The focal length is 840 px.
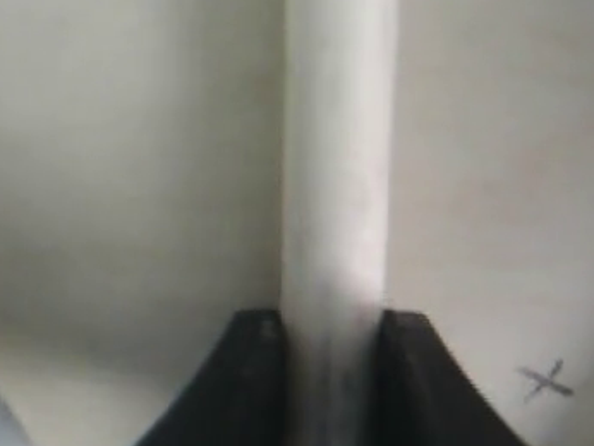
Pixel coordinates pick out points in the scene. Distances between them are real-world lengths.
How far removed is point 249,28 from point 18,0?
0.030 m

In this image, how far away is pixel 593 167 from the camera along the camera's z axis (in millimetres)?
121

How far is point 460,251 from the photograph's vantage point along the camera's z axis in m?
0.125

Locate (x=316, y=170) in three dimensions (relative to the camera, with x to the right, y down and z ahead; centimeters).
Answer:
(0.3, -0.7, 11.2)

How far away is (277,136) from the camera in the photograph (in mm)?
117

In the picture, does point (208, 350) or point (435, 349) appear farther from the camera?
point (208, 350)

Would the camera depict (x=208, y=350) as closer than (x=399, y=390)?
No

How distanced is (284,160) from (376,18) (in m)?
0.024

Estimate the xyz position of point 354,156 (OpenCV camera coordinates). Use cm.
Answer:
(0.8, -0.9, 11.1)

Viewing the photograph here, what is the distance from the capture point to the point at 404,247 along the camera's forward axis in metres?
0.125

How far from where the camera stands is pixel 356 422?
12.0 cm

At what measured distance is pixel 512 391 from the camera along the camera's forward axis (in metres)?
0.135

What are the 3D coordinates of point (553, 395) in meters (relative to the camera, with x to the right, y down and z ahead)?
(0.040, 0.027, 0.135)

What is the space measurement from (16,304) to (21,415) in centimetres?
1.8

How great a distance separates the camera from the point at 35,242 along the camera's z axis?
12.2 cm

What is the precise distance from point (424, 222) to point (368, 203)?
1.4cm

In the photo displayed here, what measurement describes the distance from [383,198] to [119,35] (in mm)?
42

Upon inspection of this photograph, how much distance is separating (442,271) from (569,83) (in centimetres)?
3.3

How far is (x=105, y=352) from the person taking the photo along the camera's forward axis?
0.129 m

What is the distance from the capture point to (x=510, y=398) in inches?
5.32
